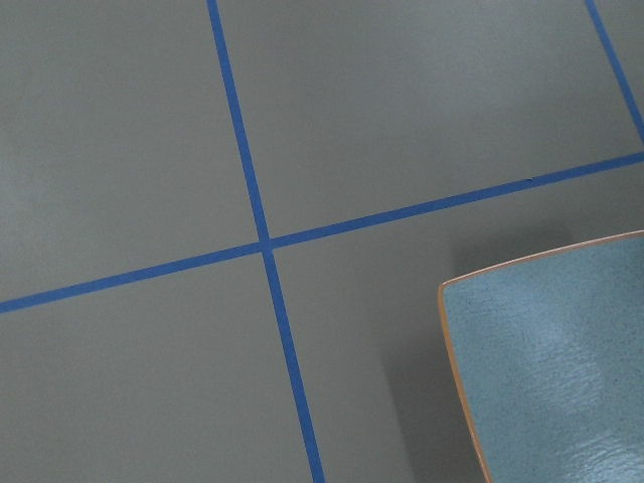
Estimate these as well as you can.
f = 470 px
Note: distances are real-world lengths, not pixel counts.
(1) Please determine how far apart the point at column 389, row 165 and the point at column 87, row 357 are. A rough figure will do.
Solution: 33 cm
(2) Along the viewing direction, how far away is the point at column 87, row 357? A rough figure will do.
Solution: 42 cm
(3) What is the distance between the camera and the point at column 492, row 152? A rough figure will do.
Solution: 47 cm
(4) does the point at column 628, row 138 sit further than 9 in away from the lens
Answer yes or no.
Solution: yes
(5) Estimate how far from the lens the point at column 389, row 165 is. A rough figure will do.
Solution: 47 cm
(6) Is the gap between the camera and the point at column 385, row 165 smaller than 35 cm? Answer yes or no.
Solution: no
